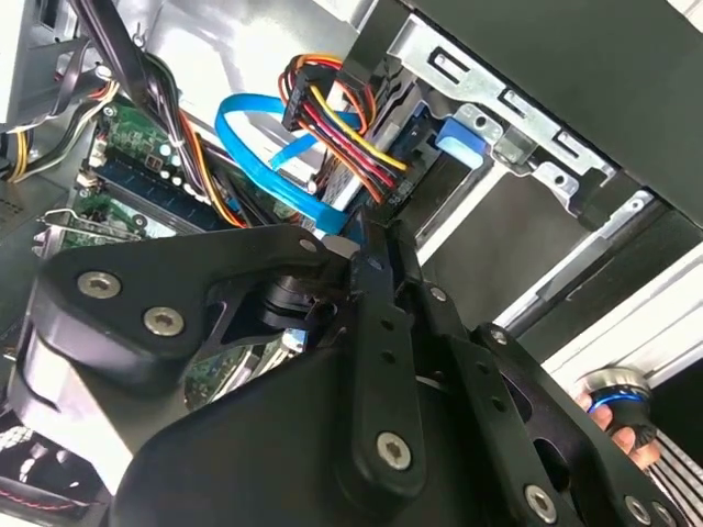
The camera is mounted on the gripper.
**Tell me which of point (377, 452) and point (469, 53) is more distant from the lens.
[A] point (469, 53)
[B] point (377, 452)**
A

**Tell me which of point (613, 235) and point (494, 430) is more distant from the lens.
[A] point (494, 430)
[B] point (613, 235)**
B

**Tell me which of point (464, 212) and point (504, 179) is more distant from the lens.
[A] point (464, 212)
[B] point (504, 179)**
B

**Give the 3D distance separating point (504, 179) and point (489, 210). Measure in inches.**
1 inch.

